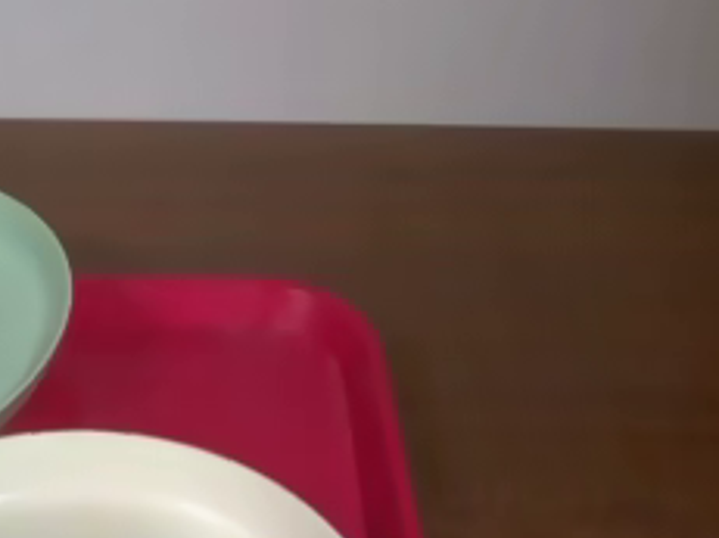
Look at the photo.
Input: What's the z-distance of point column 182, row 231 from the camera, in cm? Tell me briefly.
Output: Somewhere near 49.9 centimeters.
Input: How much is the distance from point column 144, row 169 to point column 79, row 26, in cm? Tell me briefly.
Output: Straight line: 10.3 centimeters.
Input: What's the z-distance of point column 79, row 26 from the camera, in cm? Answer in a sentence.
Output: I'd say 58.3 centimeters.
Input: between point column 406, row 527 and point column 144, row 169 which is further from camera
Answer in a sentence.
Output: Point column 144, row 169 lies farther out.
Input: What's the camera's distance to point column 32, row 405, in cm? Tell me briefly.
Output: Around 37.2 centimeters.
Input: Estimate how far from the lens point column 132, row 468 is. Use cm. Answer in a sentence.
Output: Point column 132, row 468 sits about 32.4 centimeters away.
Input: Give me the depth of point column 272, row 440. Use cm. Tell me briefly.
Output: Somewhere near 37.0 centimeters.
